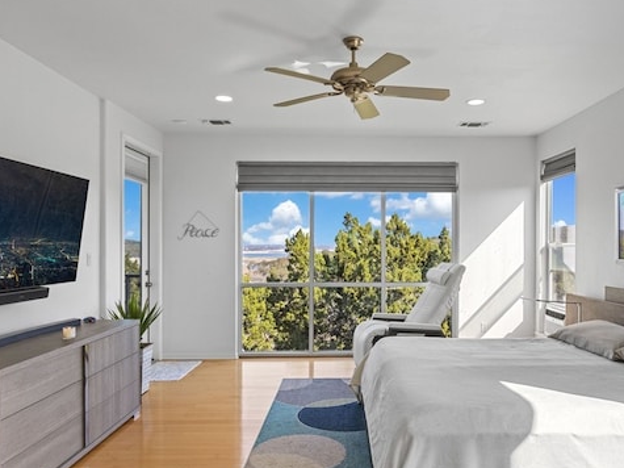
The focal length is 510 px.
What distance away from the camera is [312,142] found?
5754 mm

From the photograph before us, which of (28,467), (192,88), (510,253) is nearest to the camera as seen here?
(28,467)

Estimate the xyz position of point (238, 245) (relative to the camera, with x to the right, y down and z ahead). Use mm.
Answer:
(-812, 129, 5834)

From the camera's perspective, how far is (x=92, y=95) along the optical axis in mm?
4280

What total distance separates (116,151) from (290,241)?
2109 mm

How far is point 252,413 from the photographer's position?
385 cm

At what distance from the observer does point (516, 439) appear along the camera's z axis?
1938 mm

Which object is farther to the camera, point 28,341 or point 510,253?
point 510,253

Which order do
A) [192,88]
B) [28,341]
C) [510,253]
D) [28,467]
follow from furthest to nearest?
[510,253] > [192,88] > [28,341] > [28,467]

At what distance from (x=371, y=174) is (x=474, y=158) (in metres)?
1.18

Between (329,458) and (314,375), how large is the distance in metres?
1.98

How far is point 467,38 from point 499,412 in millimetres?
2094

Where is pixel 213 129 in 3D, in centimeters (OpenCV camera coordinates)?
(-103, -110, 558)

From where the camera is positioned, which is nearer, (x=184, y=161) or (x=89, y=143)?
(x=89, y=143)

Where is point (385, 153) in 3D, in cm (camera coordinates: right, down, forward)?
(83, -90, 571)

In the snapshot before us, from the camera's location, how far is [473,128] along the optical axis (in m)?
5.24

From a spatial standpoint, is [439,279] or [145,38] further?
[439,279]

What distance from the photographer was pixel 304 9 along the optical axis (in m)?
2.65

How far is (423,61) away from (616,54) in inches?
47.2

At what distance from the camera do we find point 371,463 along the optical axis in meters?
2.90

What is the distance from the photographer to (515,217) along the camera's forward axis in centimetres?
564

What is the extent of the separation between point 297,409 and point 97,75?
9.23 ft

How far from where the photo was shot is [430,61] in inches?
132
